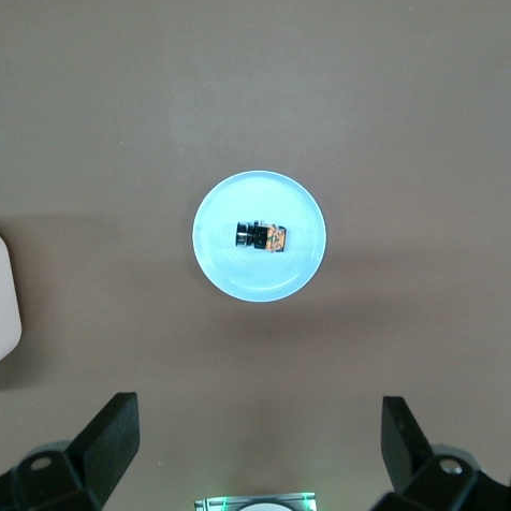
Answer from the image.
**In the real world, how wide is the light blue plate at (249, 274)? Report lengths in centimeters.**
18.6 cm

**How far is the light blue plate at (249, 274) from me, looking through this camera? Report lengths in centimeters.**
60.1 cm

